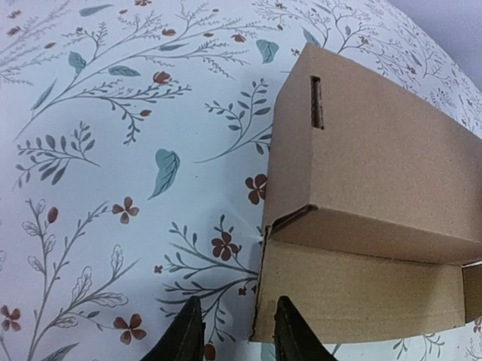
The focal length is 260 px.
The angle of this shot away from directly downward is 28°.
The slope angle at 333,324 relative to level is 6°.
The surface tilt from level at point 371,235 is 87°.
